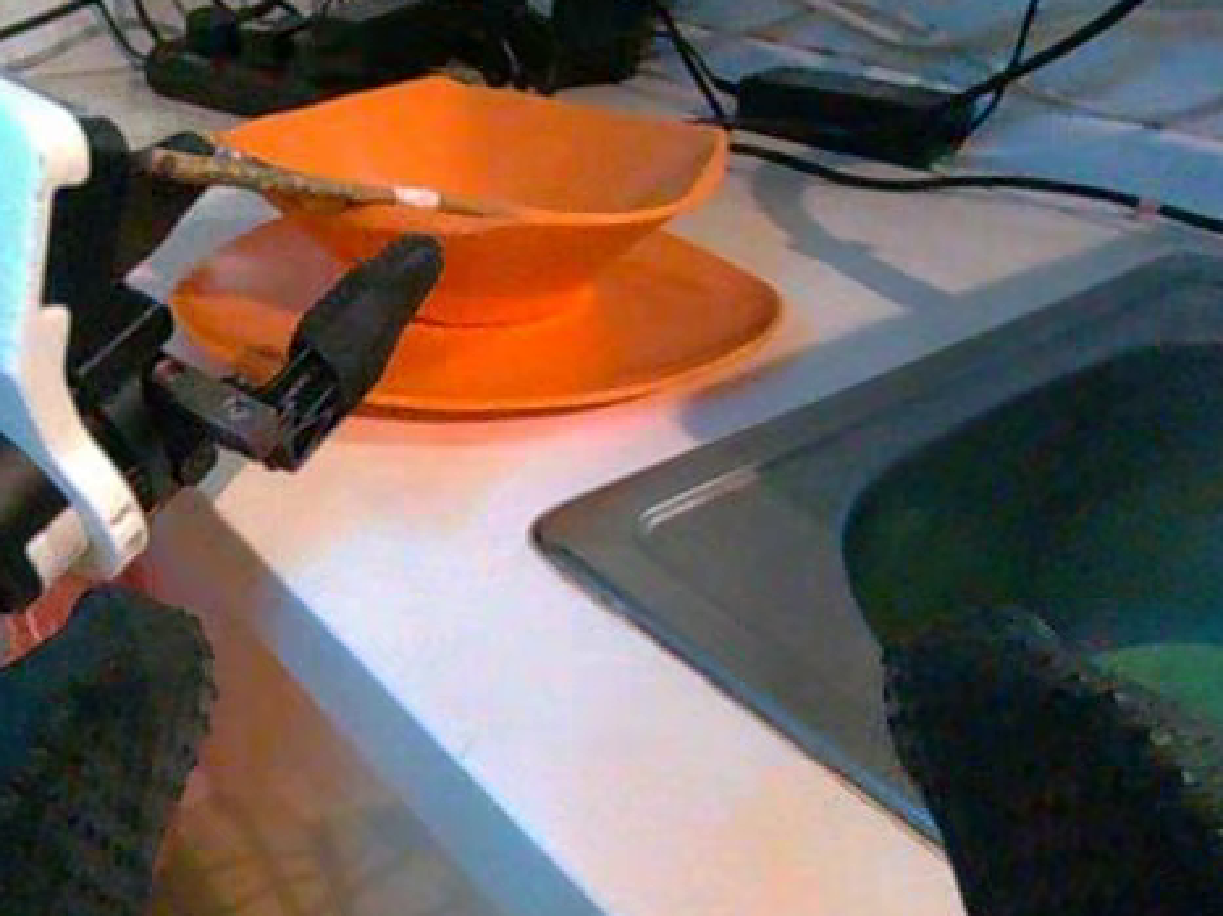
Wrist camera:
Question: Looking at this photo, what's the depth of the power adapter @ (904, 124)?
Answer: Around 0.583 meters.

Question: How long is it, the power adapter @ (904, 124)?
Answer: It measures roughly 0.134 meters.

